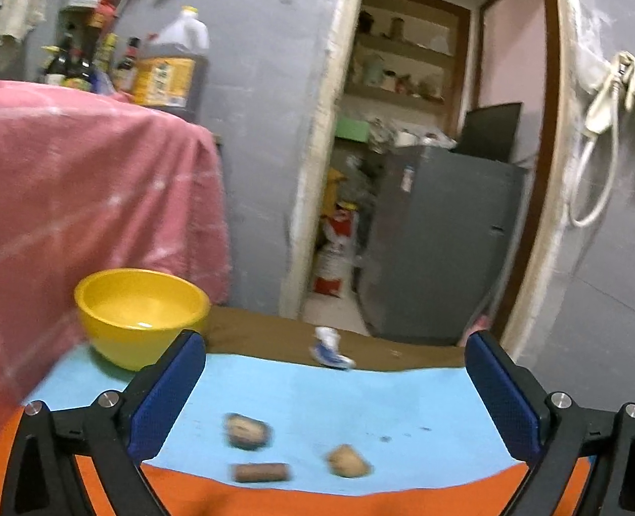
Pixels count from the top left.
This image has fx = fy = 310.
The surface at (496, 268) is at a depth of 113 cm.
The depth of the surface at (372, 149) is 171 cm.
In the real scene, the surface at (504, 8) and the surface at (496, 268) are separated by 152 cm, point to point.
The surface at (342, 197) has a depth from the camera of 171 cm.
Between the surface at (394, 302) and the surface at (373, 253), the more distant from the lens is the surface at (373, 253).
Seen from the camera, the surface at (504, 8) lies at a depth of 110 cm.
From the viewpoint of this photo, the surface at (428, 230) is 110 cm away.
